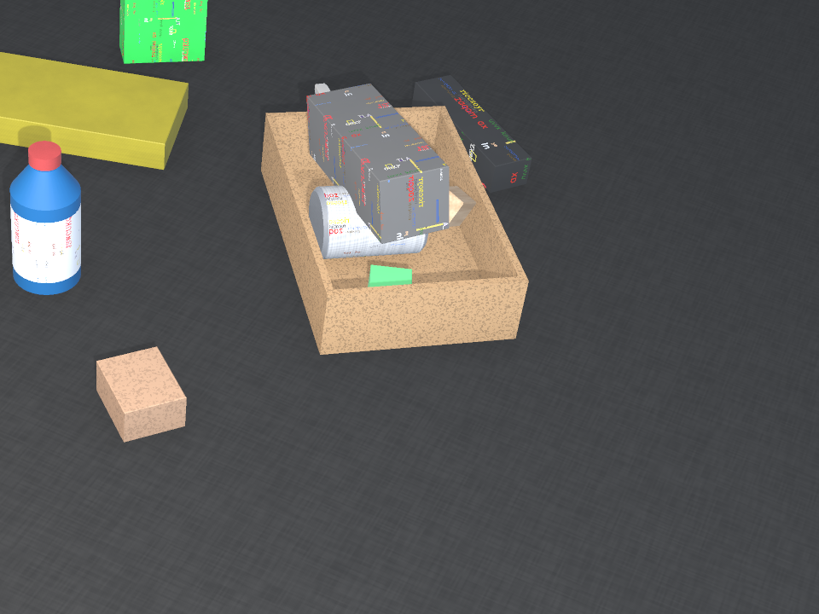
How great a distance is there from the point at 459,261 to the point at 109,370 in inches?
16.30

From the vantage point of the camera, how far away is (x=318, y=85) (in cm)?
191.1

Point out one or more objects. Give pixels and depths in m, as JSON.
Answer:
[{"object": "box", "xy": [379, 163], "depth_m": 1.579}]

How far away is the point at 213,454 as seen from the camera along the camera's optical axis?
1.456 metres

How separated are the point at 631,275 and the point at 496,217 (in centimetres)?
17.7

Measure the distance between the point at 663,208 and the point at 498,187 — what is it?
7.39 inches

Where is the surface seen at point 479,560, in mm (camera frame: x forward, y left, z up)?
(1402, -60, -218)

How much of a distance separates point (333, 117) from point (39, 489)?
499mm

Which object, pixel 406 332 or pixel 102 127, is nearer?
pixel 406 332

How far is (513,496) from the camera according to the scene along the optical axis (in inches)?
57.63

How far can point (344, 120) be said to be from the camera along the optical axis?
5.431ft

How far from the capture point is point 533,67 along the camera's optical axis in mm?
2022

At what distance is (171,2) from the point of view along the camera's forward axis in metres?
1.874

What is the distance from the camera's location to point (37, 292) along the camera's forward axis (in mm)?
1586

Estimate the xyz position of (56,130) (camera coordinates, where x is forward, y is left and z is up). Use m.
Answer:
(1.746, 0.377, 0.188)

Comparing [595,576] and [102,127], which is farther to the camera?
[102,127]

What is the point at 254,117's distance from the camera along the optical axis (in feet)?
6.112

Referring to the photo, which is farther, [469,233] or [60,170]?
[469,233]
